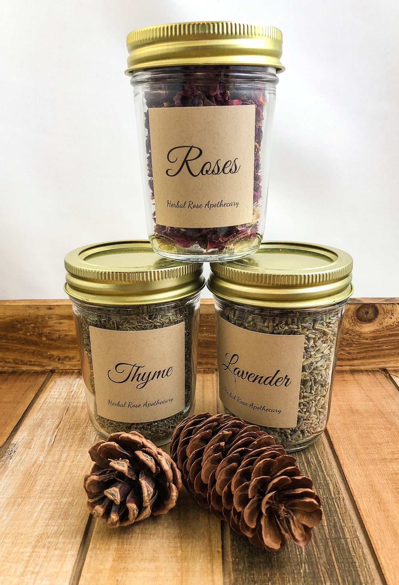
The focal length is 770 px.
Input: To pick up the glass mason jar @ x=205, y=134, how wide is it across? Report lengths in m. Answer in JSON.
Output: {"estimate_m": 0.061}
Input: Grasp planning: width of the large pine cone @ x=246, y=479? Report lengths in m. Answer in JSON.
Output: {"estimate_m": 0.041}
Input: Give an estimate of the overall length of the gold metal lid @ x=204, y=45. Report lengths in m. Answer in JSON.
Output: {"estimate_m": 0.068}
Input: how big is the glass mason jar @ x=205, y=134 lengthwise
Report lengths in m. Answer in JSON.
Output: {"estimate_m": 0.110}
